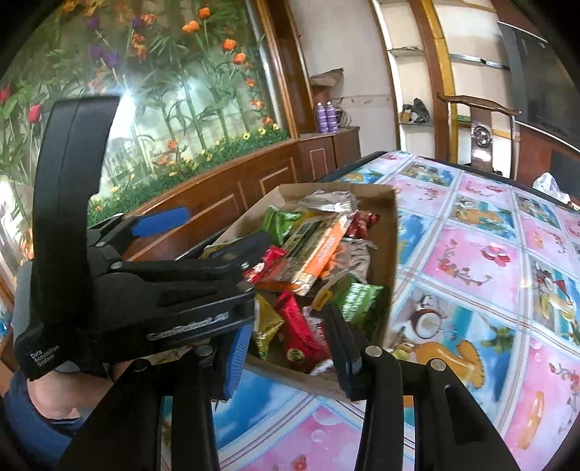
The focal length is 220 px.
Which is nearer to the camera, would you say: the point at (406, 113) or the point at (368, 280)?
Answer: The point at (368, 280).
Judging from the image, how far is the point at (375, 229) from the point at (156, 253)?
Answer: Around 0.904 m.
Does the point at (156, 253) appear closer to the camera than the point at (375, 229) in this picture? True or false?
Answer: False.
For the point at (353, 120) and the point at (127, 265), which is farther from the camera?
Answer: The point at (353, 120).
How much distance separates the camera from the point at (99, 287)?
Answer: Around 0.064 m.
Using depth, how far is the point at (127, 265) from the point at (99, 287)?
Answer: Around 0.022 m.
Give the 3D distance separating the point at (353, 120) and the point at (368, 280).
Answer: Around 1.733 m.
